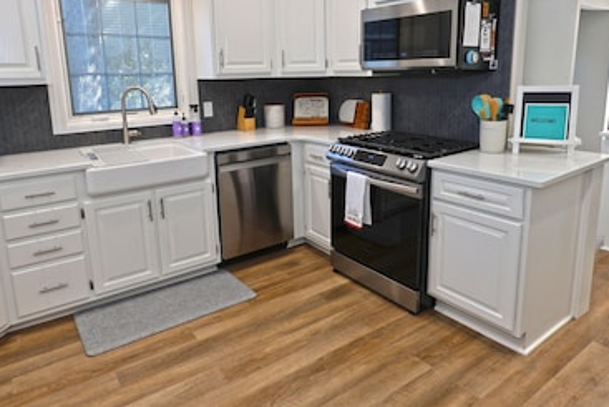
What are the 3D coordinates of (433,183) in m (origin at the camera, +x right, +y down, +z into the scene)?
(0.73, -0.13, 2.40)

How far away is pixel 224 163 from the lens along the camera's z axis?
3004mm

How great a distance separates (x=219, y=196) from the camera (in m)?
3.05

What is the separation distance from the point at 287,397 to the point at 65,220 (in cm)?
158

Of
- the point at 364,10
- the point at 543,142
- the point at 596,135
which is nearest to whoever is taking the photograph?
the point at 543,142

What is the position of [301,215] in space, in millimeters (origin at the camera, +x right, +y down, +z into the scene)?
(-31, 71, 3504)

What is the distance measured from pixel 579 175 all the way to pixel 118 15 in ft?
10.6

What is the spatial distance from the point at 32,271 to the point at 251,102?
2043mm

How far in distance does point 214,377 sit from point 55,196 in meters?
1.33

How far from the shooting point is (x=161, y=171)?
2693mm

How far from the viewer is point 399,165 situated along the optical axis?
98.1 inches

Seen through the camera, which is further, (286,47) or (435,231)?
(286,47)

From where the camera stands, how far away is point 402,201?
8.30 feet

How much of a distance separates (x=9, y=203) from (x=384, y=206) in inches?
82.8

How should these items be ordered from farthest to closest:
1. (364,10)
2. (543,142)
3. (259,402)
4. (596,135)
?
1. (596,135)
2. (364,10)
3. (543,142)
4. (259,402)

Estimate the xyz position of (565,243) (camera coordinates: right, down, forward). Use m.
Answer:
(1.41, 0.20, 2.36)

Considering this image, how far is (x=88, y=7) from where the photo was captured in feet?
9.52

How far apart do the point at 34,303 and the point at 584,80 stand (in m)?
5.54

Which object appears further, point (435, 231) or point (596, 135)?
point (596, 135)

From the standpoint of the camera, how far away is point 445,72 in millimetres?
2758

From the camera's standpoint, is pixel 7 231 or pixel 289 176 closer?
pixel 7 231

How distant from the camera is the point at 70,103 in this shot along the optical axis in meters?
3.01

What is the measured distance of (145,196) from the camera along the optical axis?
269cm
